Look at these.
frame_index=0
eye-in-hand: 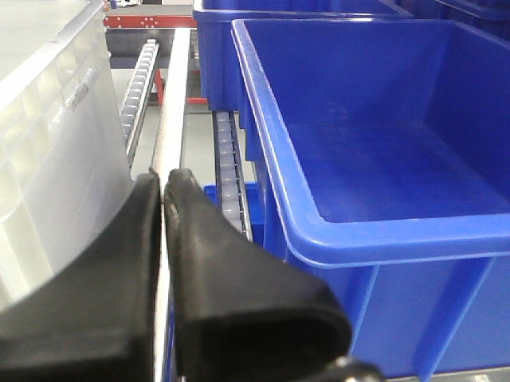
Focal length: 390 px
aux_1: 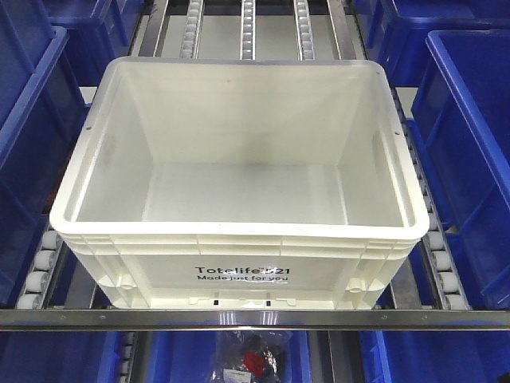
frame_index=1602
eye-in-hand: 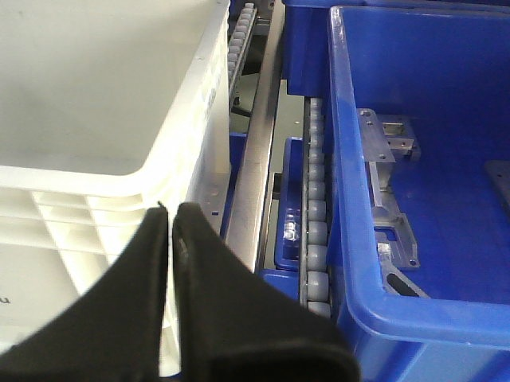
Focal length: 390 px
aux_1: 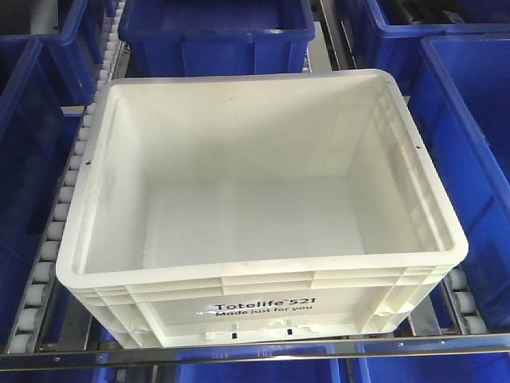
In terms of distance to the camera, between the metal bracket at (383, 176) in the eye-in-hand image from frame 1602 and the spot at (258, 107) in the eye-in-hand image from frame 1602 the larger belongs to the spot at (258, 107) in the eye-in-hand image from frame 1602.
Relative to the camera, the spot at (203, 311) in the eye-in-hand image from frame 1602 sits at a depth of 7 cm.
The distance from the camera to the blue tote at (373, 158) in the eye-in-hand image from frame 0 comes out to 56 cm.
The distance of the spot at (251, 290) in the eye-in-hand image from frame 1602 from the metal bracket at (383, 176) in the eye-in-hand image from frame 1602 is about 41 cm.
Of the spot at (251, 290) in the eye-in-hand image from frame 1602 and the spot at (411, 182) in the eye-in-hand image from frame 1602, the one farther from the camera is the spot at (411, 182) in the eye-in-hand image from frame 1602.
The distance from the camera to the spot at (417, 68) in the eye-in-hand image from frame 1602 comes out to 53 cm.
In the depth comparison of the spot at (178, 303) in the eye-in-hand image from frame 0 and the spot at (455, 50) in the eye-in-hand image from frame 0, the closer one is the spot at (178, 303) in the eye-in-hand image from frame 0.
